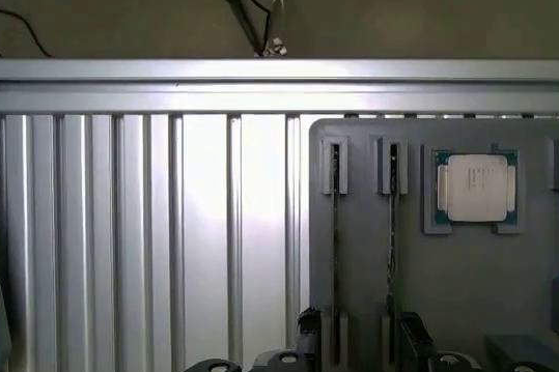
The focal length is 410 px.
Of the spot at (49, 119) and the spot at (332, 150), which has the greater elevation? The spot at (332, 150).
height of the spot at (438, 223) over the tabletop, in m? 0.018 m.
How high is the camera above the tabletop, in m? 0.275 m.
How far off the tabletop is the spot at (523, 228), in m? 0.019 m.
